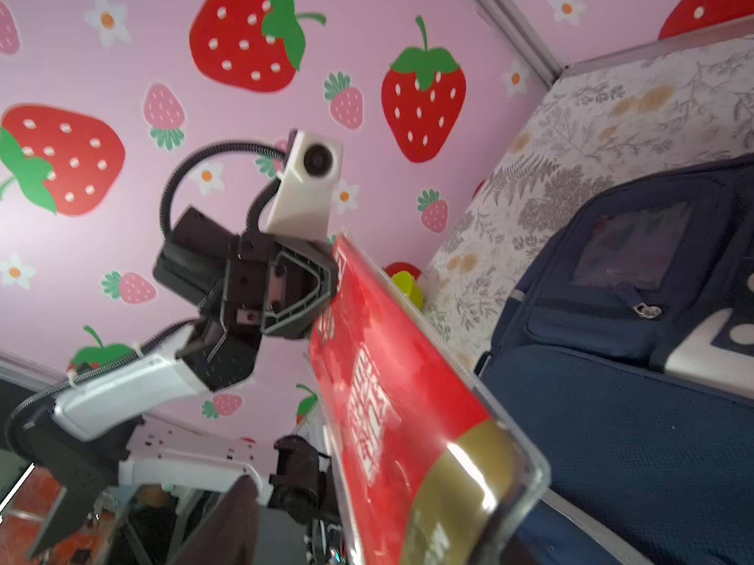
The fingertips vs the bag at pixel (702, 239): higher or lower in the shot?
lower
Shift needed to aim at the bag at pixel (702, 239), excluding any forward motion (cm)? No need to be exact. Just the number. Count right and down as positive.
27, 0
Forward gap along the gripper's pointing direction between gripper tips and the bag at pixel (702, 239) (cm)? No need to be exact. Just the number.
19
